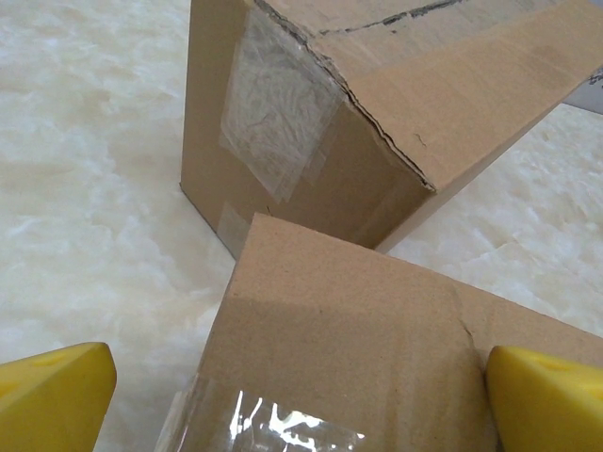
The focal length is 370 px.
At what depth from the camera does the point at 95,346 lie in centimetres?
8.8

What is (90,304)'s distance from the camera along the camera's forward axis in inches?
8.29

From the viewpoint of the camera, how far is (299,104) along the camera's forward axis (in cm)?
13.5

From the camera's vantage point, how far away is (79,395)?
81mm

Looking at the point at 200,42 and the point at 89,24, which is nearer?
the point at 200,42

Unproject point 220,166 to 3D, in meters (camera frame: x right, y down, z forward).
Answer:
(-0.041, -0.035, 0.203)

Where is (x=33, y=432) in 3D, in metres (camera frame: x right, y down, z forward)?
(-0.048, 0.038, 0.068)

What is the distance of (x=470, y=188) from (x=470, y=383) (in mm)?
293

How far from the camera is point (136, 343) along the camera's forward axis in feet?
0.682

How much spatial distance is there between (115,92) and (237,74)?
7.12 inches

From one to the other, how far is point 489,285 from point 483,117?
0.220m

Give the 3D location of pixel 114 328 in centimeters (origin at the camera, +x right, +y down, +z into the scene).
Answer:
(-10.2, 5.6, 20.8)

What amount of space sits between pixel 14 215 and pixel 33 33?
166 millimetres

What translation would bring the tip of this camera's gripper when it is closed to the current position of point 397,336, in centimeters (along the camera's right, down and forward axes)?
(2.5, -0.7, 0.0)

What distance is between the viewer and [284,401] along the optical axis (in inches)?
3.07

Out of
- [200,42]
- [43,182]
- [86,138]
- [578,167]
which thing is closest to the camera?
[200,42]

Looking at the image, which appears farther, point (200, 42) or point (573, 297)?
point (573, 297)

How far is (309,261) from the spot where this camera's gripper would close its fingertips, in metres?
0.026

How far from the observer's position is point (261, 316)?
0.290ft

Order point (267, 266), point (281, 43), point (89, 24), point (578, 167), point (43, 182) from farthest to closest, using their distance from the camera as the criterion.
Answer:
point (578, 167) > point (89, 24) > point (43, 182) > point (281, 43) > point (267, 266)

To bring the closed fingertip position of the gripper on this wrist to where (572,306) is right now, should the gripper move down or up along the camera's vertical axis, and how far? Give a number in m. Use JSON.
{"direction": "down", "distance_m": 0.032}

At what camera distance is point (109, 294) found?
0.216 meters

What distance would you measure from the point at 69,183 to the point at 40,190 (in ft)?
0.056

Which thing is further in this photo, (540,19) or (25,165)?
(25,165)

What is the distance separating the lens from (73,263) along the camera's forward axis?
0.717ft

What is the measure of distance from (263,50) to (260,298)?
3.68 inches

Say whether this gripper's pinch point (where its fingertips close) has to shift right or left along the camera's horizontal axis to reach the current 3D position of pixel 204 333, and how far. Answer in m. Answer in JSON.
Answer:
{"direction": "left", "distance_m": 0.055}
